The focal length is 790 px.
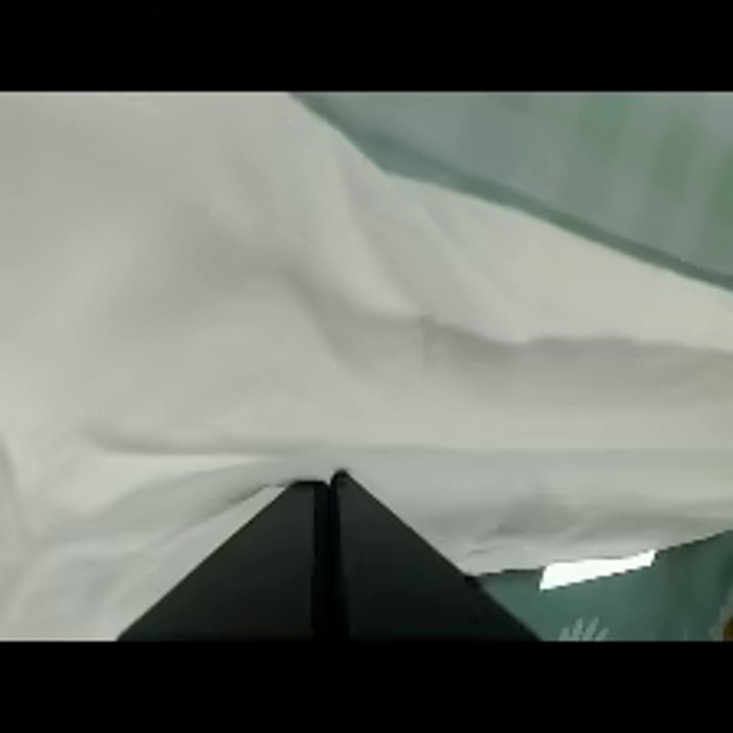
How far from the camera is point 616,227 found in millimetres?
408

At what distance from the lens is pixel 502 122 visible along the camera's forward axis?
330 millimetres

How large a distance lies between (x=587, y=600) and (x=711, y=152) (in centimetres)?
28.6

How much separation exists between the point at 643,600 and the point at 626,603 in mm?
24

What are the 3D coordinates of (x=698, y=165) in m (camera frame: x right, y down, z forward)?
(0.200, -0.120, 0.440)

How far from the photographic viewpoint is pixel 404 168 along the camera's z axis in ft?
1.01

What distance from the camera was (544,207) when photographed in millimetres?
367

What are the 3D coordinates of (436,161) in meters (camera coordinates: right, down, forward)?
(0.038, -0.088, 0.317)

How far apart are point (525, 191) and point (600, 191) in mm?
56

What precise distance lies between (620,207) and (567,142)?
60 millimetres

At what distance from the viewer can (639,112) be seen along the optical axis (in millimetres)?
390

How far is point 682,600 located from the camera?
2.017 feet

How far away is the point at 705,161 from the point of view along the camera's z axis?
0.44m

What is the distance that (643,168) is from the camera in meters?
0.41

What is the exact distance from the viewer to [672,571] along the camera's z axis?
1.924 feet

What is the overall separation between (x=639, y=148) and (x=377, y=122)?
0.577ft

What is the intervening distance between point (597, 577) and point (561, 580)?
4.3 centimetres

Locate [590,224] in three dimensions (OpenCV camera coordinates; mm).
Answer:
(125, -78, 394)
